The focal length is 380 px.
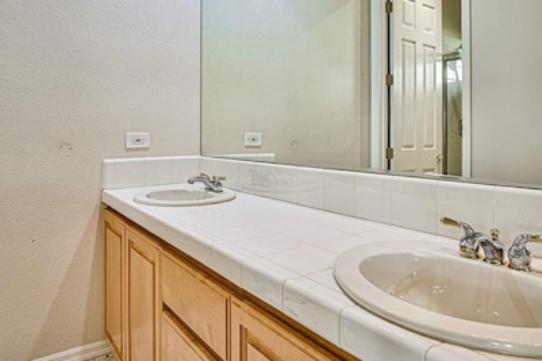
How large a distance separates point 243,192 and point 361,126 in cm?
67

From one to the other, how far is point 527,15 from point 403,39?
15.6 inches

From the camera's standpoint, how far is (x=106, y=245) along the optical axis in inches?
74.6

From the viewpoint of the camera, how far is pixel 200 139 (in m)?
2.15

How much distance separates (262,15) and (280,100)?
0.47 meters

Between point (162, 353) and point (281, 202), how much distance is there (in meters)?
0.63

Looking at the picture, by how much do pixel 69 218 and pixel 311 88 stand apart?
124 cm

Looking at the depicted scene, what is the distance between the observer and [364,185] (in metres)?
1.18

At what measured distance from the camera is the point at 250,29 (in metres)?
1.94

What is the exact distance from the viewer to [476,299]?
2.51 ft

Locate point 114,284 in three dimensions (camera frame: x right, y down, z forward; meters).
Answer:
(-0.68, 0.44, 1.78)

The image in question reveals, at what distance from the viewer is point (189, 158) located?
210cm

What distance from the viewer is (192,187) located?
1.97 m

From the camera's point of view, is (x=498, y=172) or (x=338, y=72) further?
(x=338, y=72)

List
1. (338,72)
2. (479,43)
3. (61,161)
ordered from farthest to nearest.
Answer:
(61,161)
(338,72)
(479,43)

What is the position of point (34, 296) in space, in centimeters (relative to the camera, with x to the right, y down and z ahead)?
(-102, 49, 180)

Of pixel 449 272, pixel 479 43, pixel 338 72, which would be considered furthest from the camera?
pixel 338 72

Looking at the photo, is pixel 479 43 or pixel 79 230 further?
pixel 79 230

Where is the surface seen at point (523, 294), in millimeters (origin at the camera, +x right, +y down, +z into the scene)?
(464, 205, 693)

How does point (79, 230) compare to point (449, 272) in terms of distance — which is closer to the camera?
point (449, 272)

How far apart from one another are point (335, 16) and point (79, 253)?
1565mm

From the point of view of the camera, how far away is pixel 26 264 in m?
1.76

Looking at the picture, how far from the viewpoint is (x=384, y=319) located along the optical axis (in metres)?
0.56
